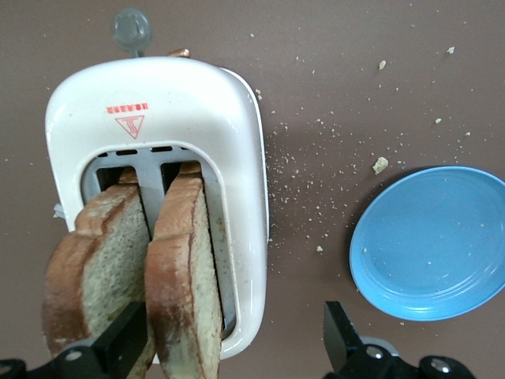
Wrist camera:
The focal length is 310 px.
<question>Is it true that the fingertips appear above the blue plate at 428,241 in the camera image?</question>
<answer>no</answer>
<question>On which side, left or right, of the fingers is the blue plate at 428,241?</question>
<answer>right</answer>
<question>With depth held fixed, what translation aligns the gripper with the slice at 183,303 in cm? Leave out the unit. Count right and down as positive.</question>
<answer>(-1.9, -2.0)</answer>
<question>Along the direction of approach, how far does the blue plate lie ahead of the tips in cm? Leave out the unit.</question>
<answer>20.0</answer>
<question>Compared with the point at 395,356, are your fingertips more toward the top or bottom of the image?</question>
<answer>top</answer>
